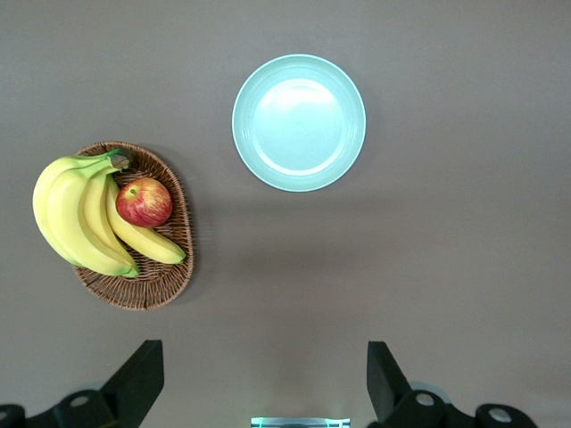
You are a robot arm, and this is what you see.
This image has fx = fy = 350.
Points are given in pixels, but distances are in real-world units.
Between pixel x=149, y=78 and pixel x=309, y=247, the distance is 14.3 in.
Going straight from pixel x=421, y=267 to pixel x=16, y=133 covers 27.5 in.
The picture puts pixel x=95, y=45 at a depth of 20.1 in.
